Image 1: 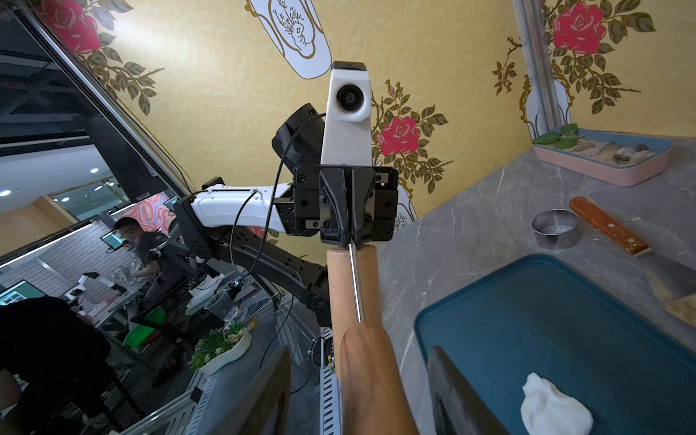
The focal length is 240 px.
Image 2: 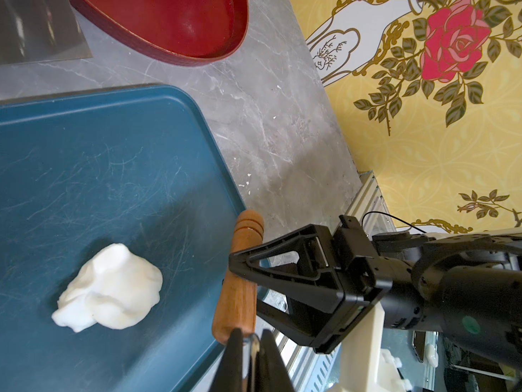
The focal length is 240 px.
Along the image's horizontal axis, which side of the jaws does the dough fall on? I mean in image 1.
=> right
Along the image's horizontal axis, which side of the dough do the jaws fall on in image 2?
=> right
